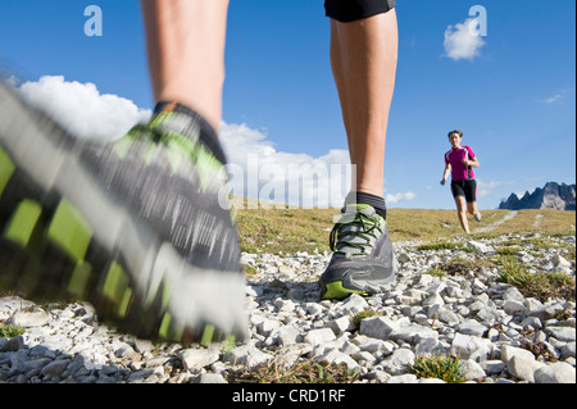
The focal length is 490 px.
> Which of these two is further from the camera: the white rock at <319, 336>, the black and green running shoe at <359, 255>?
black and green running shoe
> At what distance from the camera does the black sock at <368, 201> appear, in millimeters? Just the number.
858
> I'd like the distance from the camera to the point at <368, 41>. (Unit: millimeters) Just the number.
755
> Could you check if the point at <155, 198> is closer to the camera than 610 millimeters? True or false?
True
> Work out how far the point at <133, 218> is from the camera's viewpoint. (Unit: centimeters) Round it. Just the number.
39
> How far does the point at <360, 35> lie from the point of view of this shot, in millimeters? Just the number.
754
